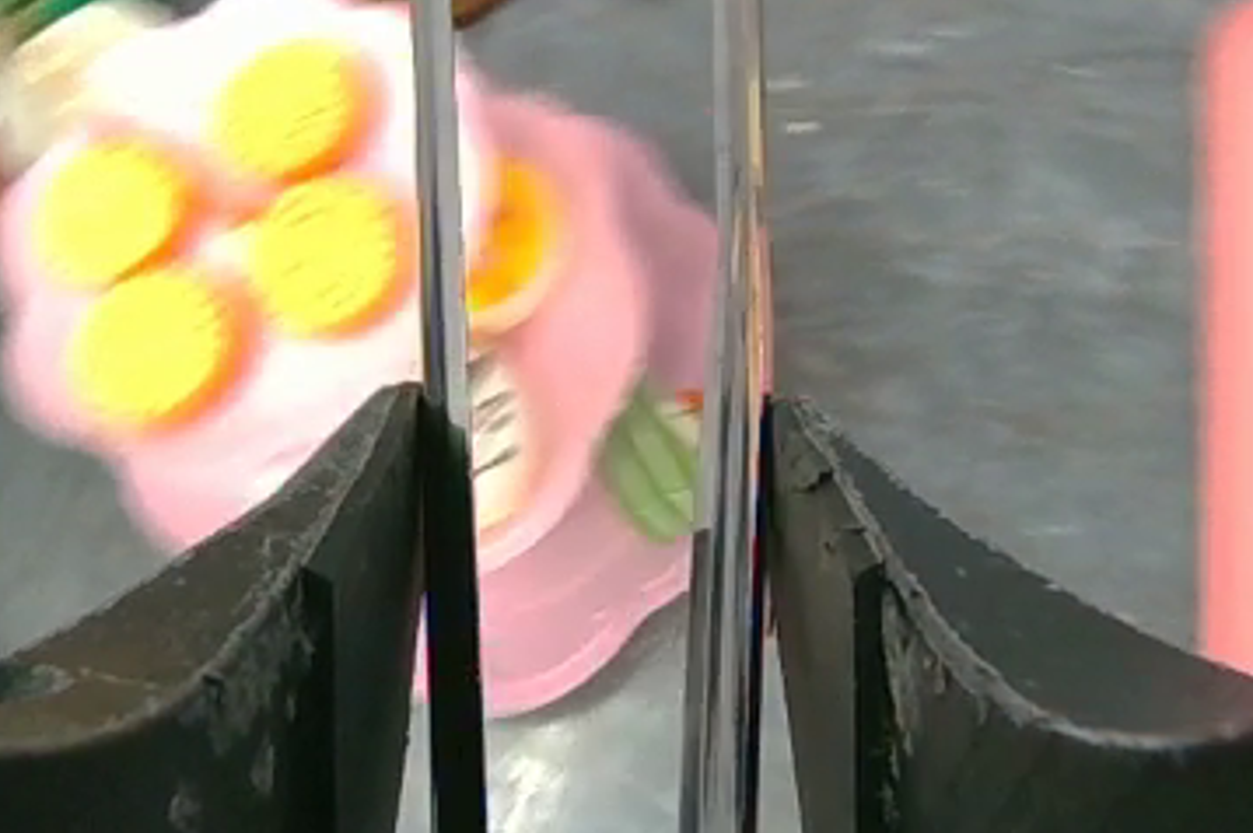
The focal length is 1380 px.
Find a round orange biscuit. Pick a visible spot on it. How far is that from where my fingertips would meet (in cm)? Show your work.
Where the fingertips would meet: pixel (593, 422), depth ~ 14.9 cm
Round orange biscuit: pixel (327, 257), depth ~ 38.2 cm
Forward = object depth - fingertip depth = 38.2 - 14.9 = 23.3 cm
Right of the fingertips ~ -7.7 cm
Down from the fingertips ~ -1.8 cm
Total distance = sqrt(forward**2 + right**2 + down**2) = sqrt(23.3**2 + (-7.7)**2 + (-1.8)**2) = 24.6 cm
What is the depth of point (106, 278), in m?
0.400
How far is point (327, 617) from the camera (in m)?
0.087
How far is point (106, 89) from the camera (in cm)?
42.9
